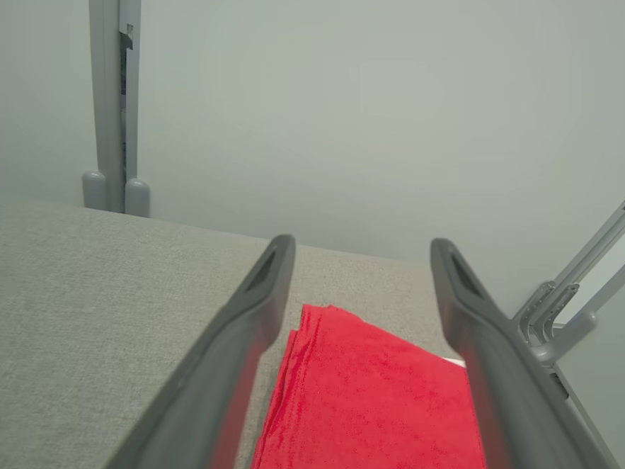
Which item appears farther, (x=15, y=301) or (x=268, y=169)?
(x=268, y=169)

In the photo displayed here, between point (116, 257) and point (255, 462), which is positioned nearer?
point (255, 462)

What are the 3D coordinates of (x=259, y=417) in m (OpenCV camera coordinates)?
(-0.037, 0.131, 0.259)

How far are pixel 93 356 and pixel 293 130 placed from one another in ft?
1.184

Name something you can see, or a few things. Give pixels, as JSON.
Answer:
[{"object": "red garment", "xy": [368, 401]}]

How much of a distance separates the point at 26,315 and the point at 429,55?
0.510 m

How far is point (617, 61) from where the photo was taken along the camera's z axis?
43.0 cm

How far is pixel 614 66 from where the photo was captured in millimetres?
435

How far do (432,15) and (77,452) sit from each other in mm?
544

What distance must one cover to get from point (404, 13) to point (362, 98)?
0.119 m

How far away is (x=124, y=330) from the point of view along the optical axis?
29.9 centimetres

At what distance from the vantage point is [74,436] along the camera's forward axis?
232 mm

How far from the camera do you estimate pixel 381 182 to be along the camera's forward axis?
55.4cm

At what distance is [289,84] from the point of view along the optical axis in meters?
0.479

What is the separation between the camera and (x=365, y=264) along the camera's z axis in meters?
0.460

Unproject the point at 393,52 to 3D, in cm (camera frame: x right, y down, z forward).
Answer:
(10.9, -24.7, 45.2)

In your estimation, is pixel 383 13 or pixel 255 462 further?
pixel 383 13

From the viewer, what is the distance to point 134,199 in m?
0.587
